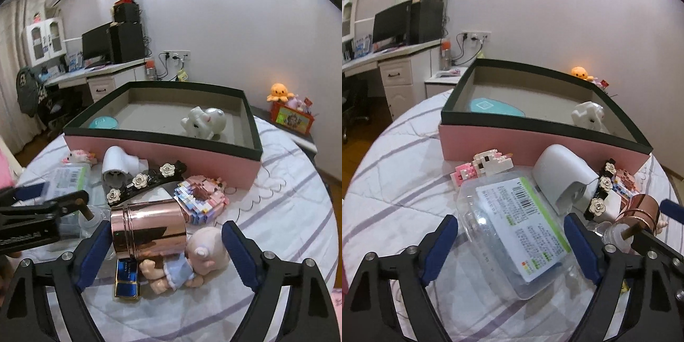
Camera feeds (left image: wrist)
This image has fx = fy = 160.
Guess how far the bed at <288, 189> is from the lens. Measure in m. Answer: Around 0.181 metres.
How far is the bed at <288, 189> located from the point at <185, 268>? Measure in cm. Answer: About 17.5 centimetres apart.
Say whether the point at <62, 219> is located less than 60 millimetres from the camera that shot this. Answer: no
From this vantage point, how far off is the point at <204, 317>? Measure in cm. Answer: I'd estimate 9.1 centimetres.
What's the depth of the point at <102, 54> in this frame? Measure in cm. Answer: The point at <102, 54> sits about 122.4 centimetres away.
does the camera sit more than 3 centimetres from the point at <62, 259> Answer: yes
